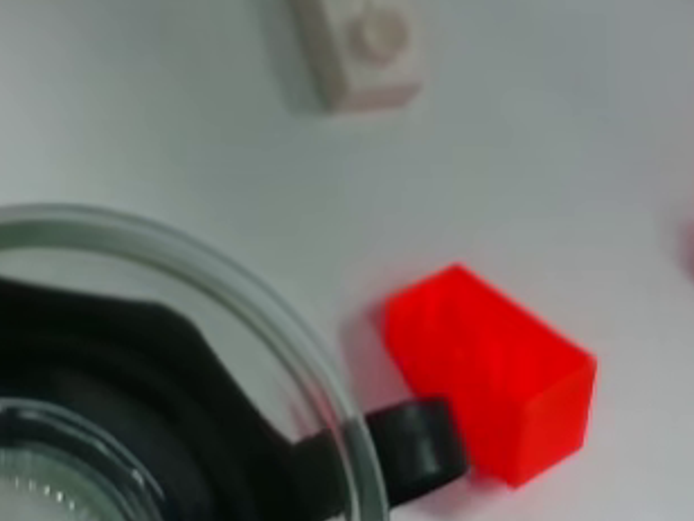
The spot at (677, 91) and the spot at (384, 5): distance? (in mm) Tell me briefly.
66 mm or so.
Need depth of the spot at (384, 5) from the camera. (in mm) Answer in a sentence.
The spot at (384, 5) sits about 241 mm away.
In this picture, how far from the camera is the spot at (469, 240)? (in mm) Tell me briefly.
242 mm.
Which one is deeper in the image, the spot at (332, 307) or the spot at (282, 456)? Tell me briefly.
The spot at (332, 307).
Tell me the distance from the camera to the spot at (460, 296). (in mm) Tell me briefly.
224 mm, roughly.
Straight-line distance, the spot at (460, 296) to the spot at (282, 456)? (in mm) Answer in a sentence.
That's roughly 54 mm.
